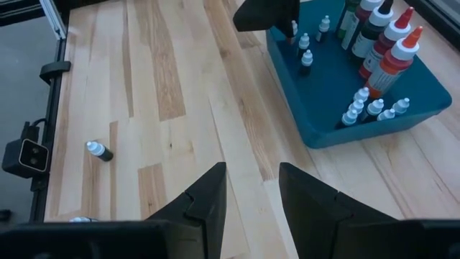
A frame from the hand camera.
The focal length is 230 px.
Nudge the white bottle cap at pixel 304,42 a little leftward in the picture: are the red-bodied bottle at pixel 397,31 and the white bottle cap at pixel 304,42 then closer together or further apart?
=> Further apart.
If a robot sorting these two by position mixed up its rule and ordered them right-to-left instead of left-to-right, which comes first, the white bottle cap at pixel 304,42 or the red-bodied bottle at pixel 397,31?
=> The red-bodied bottle.
